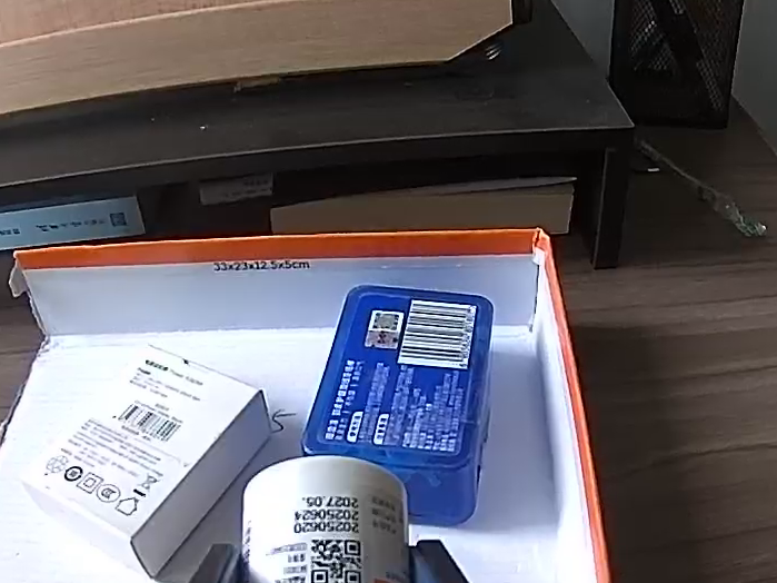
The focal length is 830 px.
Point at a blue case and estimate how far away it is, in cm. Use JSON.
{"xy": [405, 386], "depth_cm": 29.0}
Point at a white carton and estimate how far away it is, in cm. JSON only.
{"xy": [149, 464], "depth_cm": 28.5}
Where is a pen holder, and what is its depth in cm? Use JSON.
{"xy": [677, 30], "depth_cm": 43.1}
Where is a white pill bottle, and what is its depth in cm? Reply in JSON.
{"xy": [327, 542], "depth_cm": 13.2}
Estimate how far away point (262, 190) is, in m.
0.437
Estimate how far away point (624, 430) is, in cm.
31.1
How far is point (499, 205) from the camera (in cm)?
38.7
